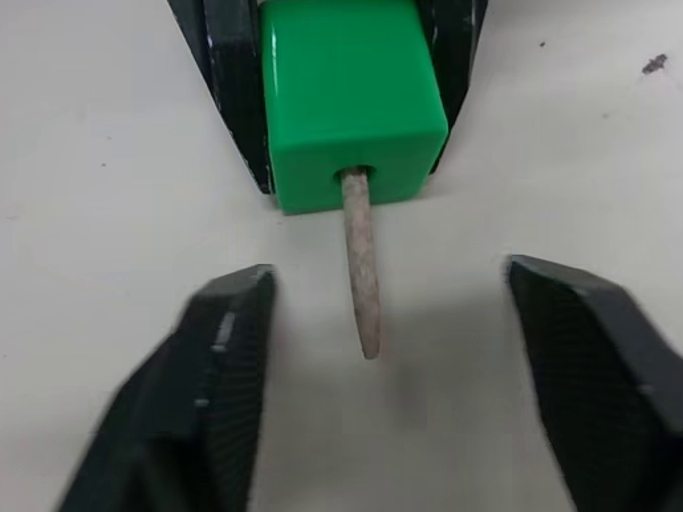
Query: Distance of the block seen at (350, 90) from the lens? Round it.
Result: Approx. 3 in
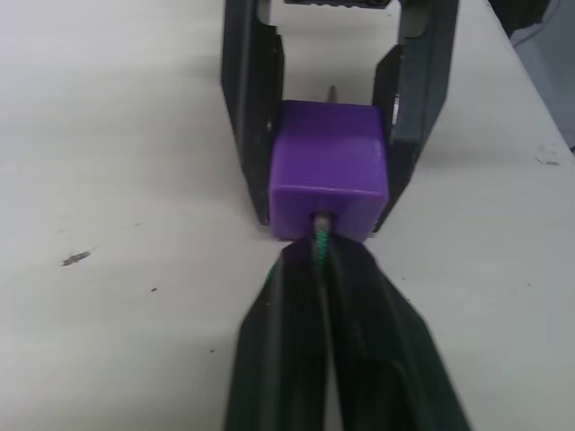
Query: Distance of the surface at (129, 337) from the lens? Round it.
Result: Approx. 4 in
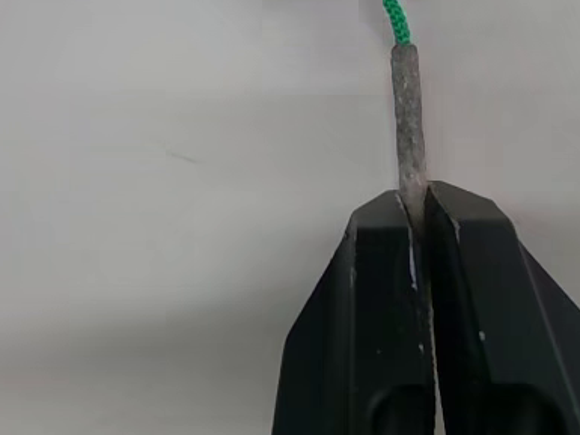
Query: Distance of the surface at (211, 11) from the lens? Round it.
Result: Approx. 4 in
